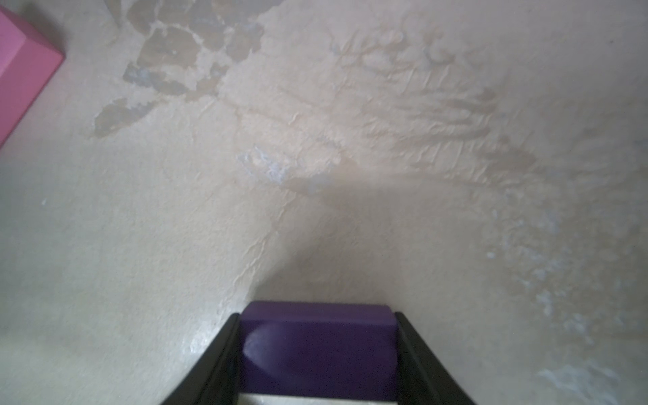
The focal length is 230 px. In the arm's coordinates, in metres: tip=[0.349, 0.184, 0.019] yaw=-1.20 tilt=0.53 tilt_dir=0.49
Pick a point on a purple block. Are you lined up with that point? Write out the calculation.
Purple block: pixel (320, 350)
Going straight down, the gripper lands at: (321, 330)
Offset right in the image ~ 0.001 m
Offset up in the image ~ -0.001 m
Image right, in the arm's axes = (cos(yaw), sin(yaw)) = (cos(-1.20), sin(-1.20)) = (0.362, -0.932)
Image up, in the arm's axes = (-sin(yaw), cos(yaw)) = (0.932, 0.362)
Move = offset right * image right + offset up * image up = 0.001 * (0.362, -0.932) + (-0.001) * (0.932, 0.362) = (-0.001, -0.001) m
New position = tip + move = (0.349, 0.184) + (-0.001, -0.001) = (0.348, 0.183) m
Distance to move = sqrt((-0.001)**2 + (-0.001)**2) = 0.001 m
Lined up (within 0.02 m)? 0.001 < 0.02, so yes
